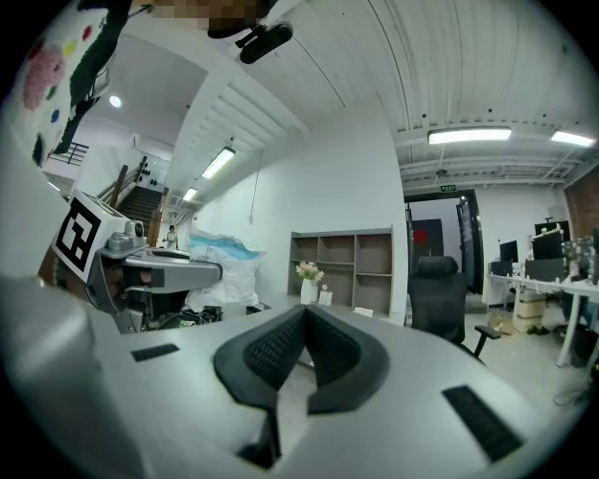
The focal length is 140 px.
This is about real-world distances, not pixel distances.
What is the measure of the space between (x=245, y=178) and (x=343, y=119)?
194.5cm

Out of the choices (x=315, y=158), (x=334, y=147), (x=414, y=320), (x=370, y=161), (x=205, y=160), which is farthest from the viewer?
(x=205, y=160)

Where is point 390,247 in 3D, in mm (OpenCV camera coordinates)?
(642, 61, 914)

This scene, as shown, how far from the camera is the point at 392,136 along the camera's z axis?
156.6 centimetres

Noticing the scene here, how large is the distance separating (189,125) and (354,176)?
2525 millimetres

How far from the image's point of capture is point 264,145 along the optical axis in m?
2.246

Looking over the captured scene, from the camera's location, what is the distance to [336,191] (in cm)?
126.6

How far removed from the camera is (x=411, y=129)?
138.5 cm

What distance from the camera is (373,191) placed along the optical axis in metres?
1.047

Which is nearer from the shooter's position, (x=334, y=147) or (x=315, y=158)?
(x=334, y=147)

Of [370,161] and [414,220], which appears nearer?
[370,161]

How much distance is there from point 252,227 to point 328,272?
1365mm

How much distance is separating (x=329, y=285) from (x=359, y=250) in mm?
396

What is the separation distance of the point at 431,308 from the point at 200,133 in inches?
143.85

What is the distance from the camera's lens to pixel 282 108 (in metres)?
1.347

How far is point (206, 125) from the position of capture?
1.646 m

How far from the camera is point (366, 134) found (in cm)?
112.6

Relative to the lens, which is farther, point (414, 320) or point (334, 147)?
point (334, 147)

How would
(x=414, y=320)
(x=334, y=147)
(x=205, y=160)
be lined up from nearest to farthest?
(x=414, y=320)
(x=334, y=147)
(x=205, y=160)

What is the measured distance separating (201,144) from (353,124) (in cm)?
254.1

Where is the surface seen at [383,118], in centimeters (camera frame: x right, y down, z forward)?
(81.5, -118.8, 102.2)

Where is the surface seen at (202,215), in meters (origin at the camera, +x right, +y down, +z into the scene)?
(-3.112, -0.767, 4.147)

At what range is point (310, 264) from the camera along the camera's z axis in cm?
100.8
